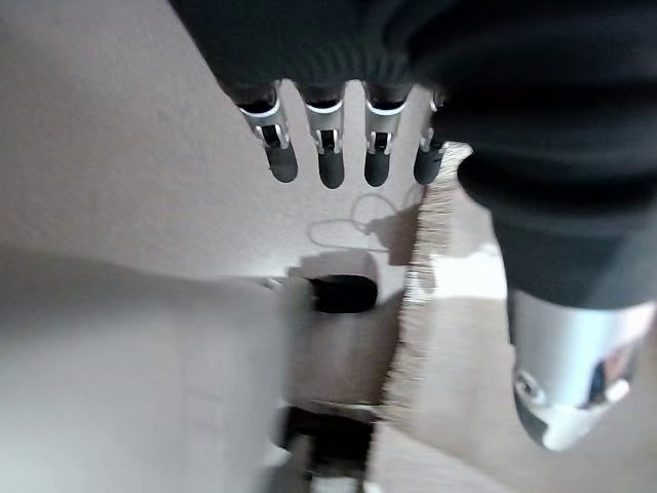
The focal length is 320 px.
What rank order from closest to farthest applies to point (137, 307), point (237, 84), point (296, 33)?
point (296, 33), point (237, 84), point (137, 307)

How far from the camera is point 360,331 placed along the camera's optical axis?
0.518m

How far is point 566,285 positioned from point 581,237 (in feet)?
0.047

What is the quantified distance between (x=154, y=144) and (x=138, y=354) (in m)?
0.524

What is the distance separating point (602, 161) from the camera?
0.050 m

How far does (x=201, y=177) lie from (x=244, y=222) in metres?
0.110

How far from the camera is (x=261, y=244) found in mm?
570

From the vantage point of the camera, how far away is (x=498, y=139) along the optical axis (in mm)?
57

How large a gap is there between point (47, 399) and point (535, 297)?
0.174 meters

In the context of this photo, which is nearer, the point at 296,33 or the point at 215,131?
the point at 296,33

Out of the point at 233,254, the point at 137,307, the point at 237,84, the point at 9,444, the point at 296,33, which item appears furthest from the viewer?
the point at 233,254

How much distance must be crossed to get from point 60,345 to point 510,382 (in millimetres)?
294

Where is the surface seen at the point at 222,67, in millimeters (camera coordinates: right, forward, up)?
(-26, 75, 46)

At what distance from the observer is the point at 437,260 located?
1.082 feet

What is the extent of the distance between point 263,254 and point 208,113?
26.9cm

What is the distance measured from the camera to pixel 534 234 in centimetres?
6.8

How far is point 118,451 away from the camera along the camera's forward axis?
0.484 feet

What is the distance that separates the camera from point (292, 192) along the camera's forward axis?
22.65 inches

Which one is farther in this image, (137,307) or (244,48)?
(137,307)

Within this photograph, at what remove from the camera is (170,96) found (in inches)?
22.62

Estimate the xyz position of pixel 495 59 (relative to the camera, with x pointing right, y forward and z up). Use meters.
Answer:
(0.024, 0.049, 0.031)

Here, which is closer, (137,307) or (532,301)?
(532,301)

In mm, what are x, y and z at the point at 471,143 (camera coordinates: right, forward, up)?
(26, 63, 24)
